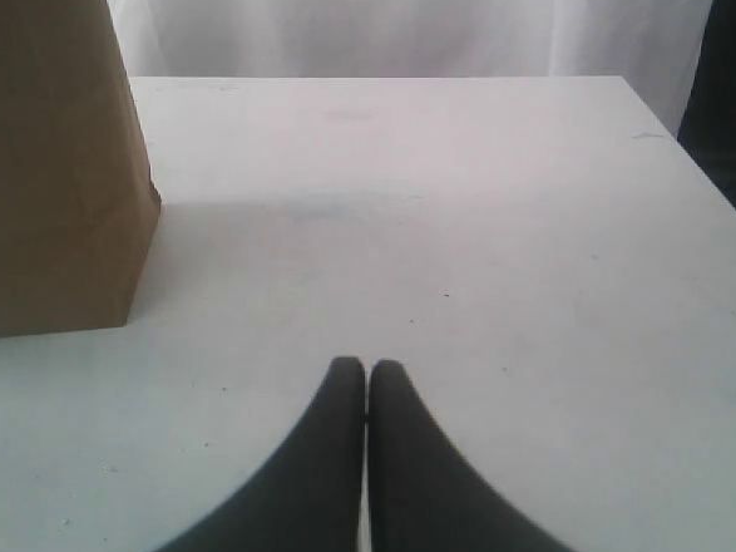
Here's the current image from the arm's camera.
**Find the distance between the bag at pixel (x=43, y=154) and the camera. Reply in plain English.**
The bag at pixel (x=43, y=154) is at a depth of 11.8 inches.

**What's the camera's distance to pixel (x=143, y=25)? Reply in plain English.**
In this image, the depth of pixel (x=143, y=25) is roughly 29.1 inches.

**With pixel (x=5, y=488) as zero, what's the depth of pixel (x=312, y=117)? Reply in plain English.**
The front-to-back separation from pixel (x=5, y=488) back to pixel (x=312, y=117) is 13.5 inches.

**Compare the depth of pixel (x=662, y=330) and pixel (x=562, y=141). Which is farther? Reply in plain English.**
Of the pair pixel (x=662, y=330) and pixel (x=562, y=141), the one farther out is pixel (x=562, y=141).

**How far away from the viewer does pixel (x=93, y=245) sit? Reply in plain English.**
Pixel (x=93, y=245) has a depth from the camera of 13.1 inches.

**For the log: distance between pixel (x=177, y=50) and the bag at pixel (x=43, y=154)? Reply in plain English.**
The segment joining pixel (x=177, y=50) and the bag at pixel (x=43, y=154) has a length of 20.4 inches.

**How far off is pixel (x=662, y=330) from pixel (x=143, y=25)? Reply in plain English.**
As the crow flies, pixel (x=143, y=25) to pixel (x=662, y=330) is 26.4 inches.

